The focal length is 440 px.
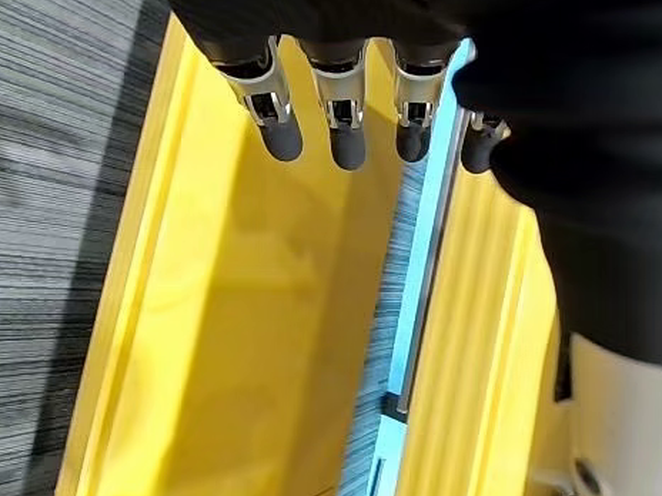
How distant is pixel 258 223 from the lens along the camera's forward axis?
457 millimetres

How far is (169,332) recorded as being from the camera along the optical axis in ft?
1.284

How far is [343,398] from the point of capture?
594mm

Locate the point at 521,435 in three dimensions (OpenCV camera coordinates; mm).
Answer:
(96, 95, 216)

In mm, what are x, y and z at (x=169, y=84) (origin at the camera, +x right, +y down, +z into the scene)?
(-130, -133, 381)

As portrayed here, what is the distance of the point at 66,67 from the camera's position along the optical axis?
45.3 cm

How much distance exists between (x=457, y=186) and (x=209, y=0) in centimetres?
15.0

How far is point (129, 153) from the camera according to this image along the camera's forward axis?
50.1 centimetres

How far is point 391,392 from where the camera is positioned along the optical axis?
2.780 feet

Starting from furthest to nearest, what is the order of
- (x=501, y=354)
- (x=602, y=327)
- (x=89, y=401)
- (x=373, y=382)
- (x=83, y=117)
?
(x=373, y=382)
(x=83, y=117)
(x=89, y=401)
(x=501, y=354)
(x=602, y=327)

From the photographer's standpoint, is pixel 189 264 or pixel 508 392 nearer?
pixel 508 392

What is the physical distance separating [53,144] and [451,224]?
40.7 cm

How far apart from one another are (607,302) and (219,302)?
39.8 cm

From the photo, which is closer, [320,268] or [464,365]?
[464,365]

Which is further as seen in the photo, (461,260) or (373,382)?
(373,382)

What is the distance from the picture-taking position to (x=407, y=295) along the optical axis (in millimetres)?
855

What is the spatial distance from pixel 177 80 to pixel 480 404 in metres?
0.335

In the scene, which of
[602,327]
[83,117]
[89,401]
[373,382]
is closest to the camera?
[602,327]

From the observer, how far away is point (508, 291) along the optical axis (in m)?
0.187

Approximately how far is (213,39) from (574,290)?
8.4 centimetres

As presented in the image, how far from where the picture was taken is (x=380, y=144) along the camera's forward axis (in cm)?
61.2

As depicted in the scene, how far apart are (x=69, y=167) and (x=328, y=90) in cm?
40.9

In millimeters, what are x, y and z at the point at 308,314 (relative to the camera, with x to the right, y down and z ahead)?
(-25, 78, 527)
